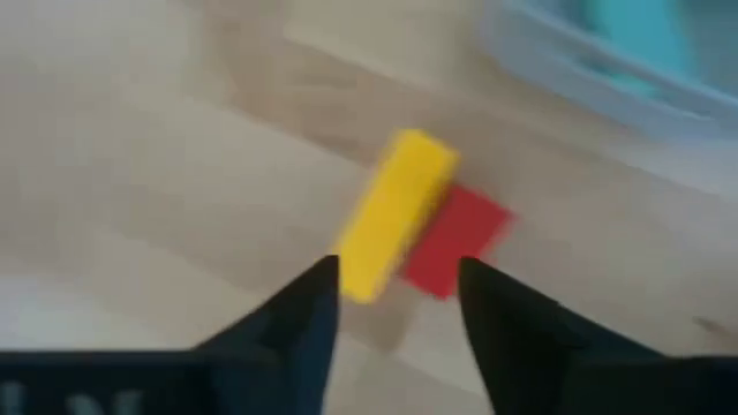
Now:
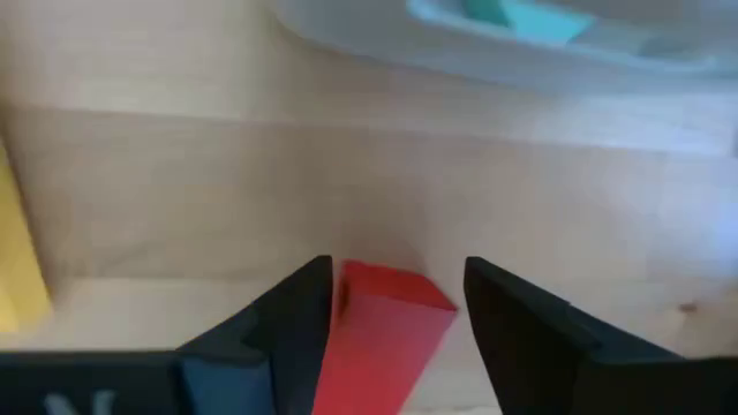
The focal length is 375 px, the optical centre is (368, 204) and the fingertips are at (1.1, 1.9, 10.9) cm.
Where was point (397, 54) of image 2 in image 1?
[542, 81]
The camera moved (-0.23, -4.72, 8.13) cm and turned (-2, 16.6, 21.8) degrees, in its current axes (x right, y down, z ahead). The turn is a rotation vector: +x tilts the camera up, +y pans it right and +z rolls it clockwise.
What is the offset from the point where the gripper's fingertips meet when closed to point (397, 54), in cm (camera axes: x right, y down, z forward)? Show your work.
Match in image 1: (542, 81)
Lens distortion: too large to triangulate
Depth ≈ 11.3 cm
Right of the camera = (x − centre x) × depth ÷ focal length = (397 − 368) × 11.3 ÷ 375 = 0.9 cm
Down from the camera = (y − centre y) × depth ÷ focal length = (54 − 204) × 11.3 ÷ 375 = -4.5 cm
Offset = (right, down, depth) − fingertips = (0.9, -4.5, 11.3) − (1.1, 1.9, 10.9) = (-0.2, -6.4, 0.4) cm
Between the fingers? no
